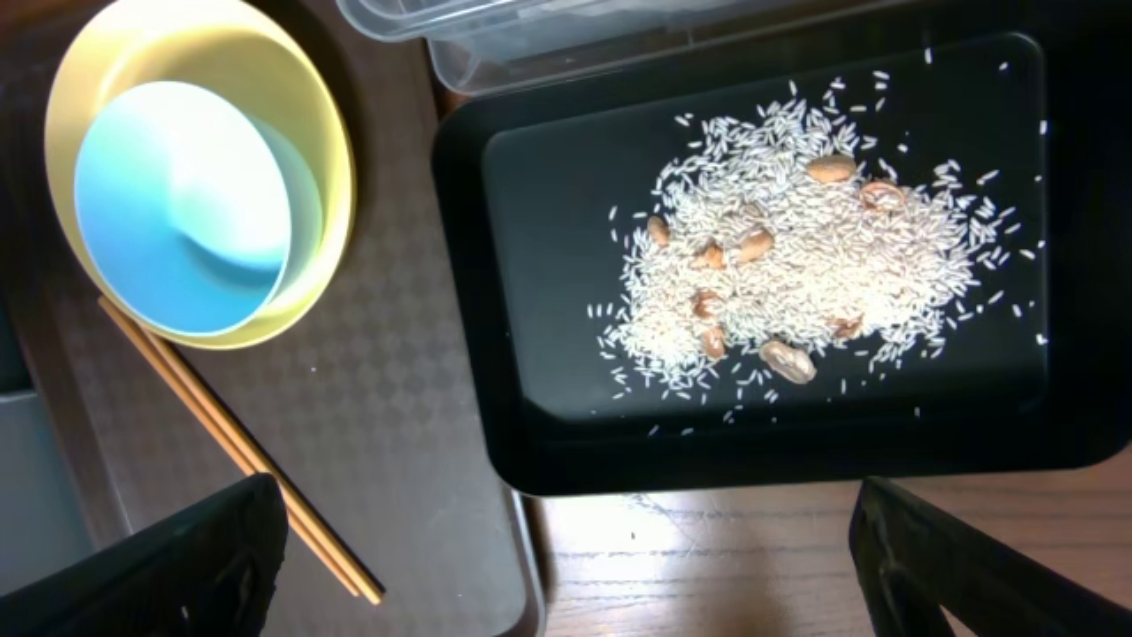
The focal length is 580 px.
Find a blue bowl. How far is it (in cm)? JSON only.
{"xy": [183, 206], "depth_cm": 31.9}
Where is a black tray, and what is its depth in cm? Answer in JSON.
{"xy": [556, 151], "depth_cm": 28.1}
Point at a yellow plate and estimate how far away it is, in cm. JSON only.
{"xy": [206, 43], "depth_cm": 29.9}
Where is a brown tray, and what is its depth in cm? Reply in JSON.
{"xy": [347, 395], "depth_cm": 33.0}
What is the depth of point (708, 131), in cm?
26.5
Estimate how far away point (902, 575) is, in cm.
8.1
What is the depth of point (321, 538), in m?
0.351
